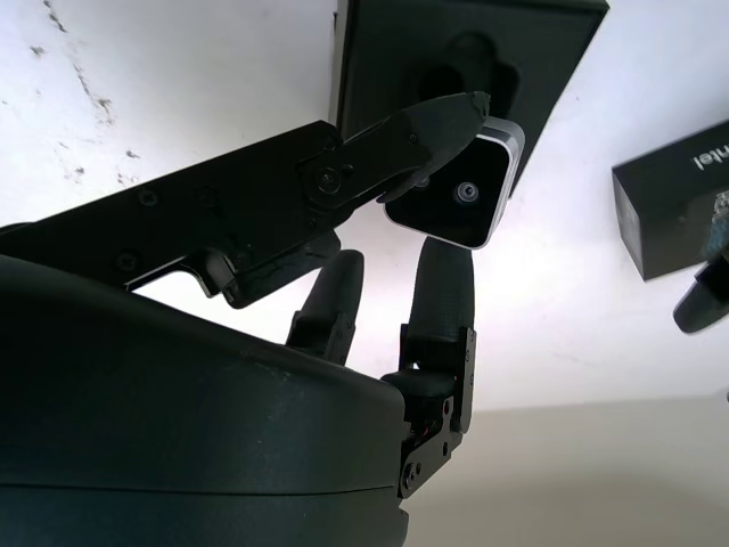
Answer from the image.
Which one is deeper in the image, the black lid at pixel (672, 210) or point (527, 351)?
point (527, 351)
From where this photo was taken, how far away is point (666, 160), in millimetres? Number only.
251
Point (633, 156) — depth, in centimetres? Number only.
26.1
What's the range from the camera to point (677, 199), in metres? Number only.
0.241
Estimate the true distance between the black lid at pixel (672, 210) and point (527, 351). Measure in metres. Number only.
0.301
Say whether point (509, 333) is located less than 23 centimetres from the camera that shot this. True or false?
false
